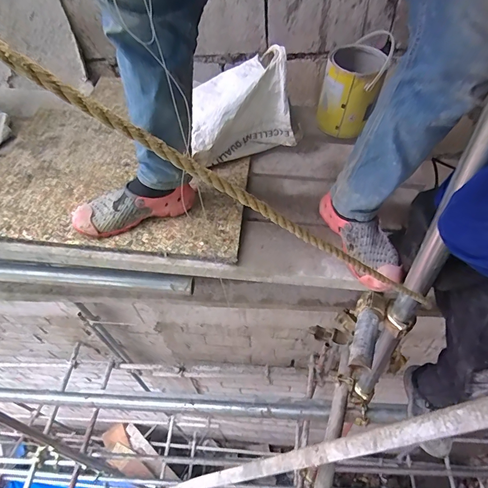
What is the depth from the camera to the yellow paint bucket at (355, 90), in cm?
102.9
